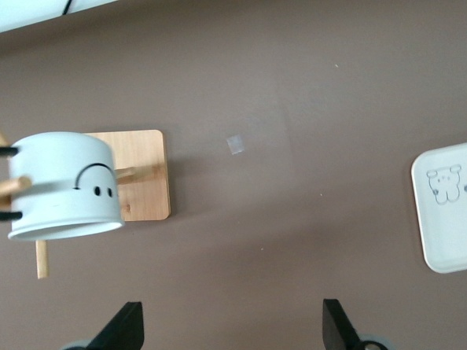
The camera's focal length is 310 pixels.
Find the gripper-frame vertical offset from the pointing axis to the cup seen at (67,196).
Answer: Move 5.0 cm up.
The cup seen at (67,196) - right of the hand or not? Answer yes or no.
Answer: no
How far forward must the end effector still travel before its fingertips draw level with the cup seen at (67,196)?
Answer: Close to 10.2 cm.
